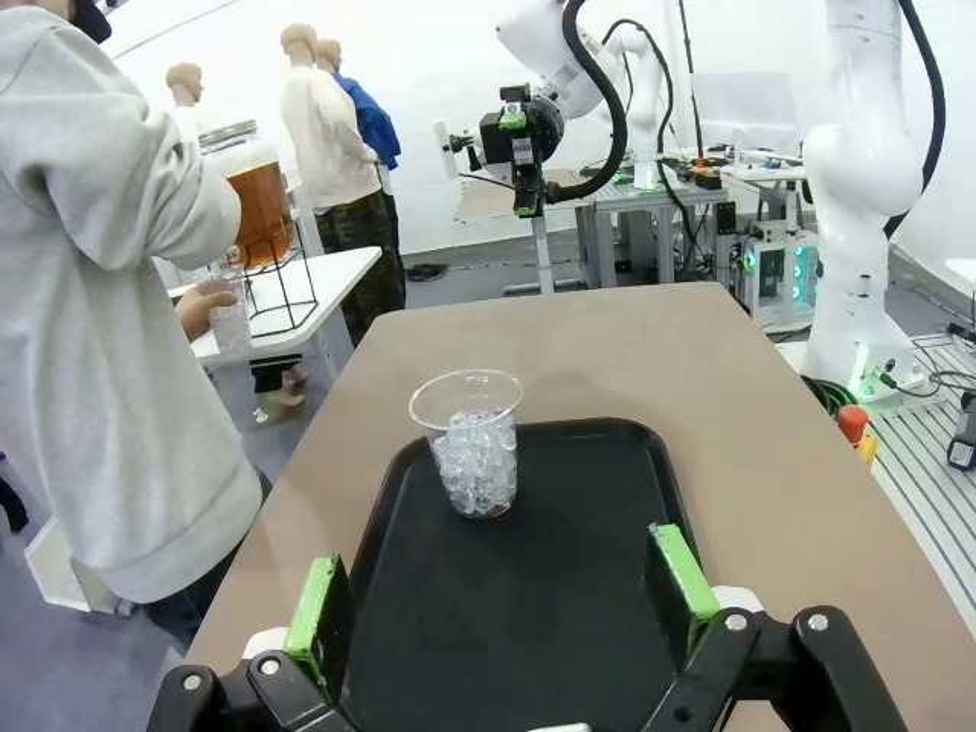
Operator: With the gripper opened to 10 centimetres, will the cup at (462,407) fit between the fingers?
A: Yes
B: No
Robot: A
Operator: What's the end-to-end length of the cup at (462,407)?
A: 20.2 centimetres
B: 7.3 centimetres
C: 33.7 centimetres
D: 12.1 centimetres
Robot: D
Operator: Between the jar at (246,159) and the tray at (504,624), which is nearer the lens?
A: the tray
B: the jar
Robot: A
